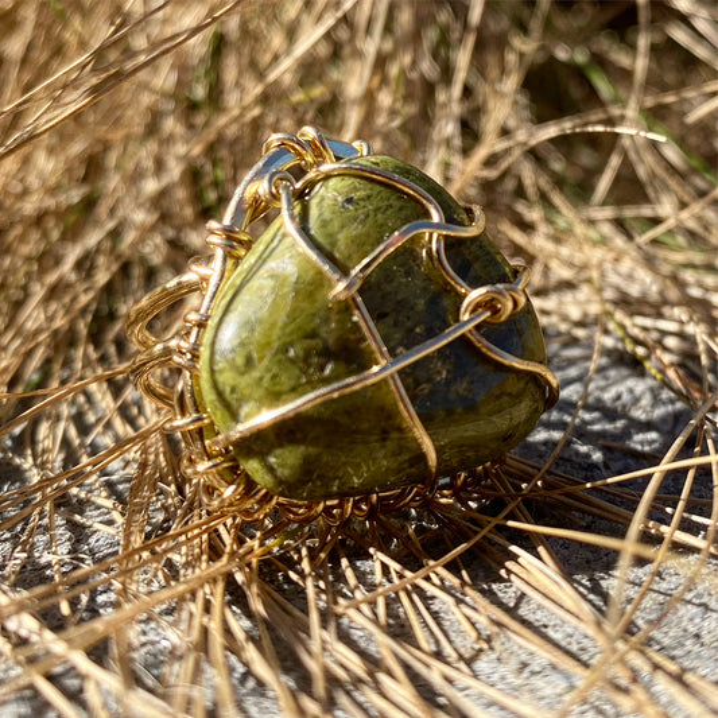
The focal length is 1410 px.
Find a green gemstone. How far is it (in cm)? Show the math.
Position in the image: (330, 348)
Edges: (206, 329), (540, 383)
Span in the image = sqrt((540 - 206)^2 + (383 - 329)^2) = 338 px
Real span ≈ 2.4 cm
Distance = focal length * real span / span in the image = 1410 * 2.4 / 338 = 10.0 cm
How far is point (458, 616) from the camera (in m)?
0.096
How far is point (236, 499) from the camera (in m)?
0.103
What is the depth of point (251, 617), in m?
0.098
